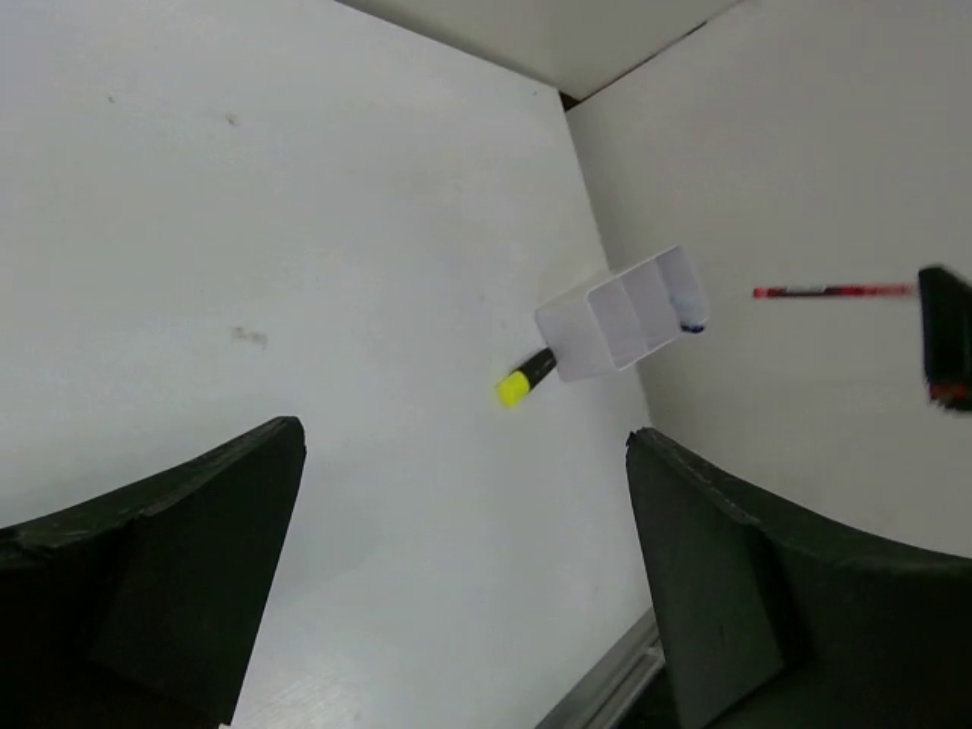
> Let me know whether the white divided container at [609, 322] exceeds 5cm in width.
Yes.
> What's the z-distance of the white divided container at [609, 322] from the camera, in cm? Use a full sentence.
The white divided container at [609, 322] has a depth from the camera of 68.1cm.
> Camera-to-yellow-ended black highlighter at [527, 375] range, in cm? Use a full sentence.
From the viewpoint of this photo, the yellow-ended black highlighter at [527, 375] is 61.7cm away.
